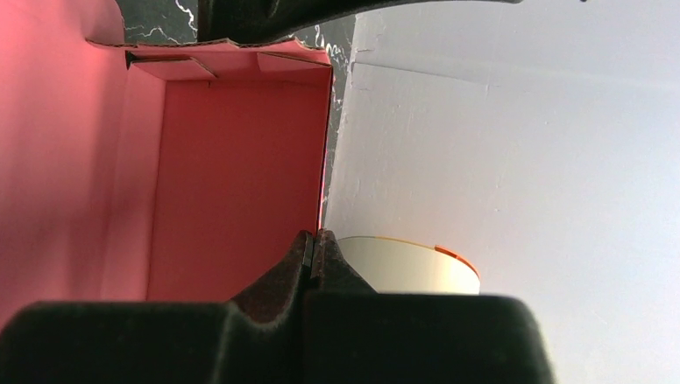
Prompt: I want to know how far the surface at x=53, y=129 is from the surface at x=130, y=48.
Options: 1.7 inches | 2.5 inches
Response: 1.7 inches

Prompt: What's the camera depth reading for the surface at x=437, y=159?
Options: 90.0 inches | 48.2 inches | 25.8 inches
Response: 25.8 inches

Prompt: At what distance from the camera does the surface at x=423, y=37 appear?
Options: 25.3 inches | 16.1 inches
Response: 25.3 inches

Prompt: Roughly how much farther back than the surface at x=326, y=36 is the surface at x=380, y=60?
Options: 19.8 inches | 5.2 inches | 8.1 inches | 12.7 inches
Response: 8.1 inches

